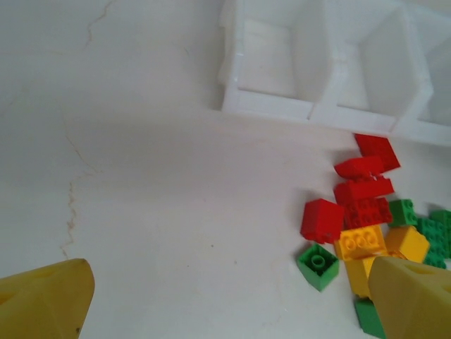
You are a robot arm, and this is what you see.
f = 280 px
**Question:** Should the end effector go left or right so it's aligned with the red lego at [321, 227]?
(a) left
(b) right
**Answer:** b

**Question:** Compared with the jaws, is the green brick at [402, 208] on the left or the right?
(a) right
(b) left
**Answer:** a

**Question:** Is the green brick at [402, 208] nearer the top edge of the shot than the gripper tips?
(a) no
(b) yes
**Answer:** b

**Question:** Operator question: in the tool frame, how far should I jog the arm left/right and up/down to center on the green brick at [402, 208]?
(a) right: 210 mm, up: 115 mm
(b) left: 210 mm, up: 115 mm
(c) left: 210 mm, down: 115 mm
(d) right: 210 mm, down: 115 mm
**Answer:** d

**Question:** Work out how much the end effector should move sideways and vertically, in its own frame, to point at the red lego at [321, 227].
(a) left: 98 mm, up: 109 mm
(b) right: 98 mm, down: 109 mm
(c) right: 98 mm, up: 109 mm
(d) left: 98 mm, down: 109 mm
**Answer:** b

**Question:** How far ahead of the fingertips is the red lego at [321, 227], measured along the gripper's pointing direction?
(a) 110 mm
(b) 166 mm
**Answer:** b

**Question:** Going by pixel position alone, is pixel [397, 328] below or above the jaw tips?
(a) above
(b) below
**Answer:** b

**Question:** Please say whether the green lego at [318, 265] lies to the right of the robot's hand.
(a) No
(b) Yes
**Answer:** b

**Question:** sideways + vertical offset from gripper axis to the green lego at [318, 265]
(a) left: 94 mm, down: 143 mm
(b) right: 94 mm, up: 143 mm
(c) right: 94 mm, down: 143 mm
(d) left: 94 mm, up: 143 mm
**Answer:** c

